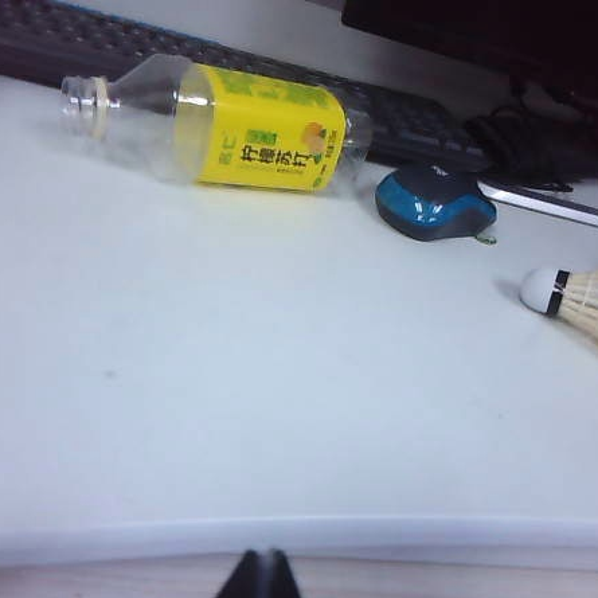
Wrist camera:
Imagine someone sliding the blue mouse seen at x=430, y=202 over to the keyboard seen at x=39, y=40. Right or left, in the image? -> left
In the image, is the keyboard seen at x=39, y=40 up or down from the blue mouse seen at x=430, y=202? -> up
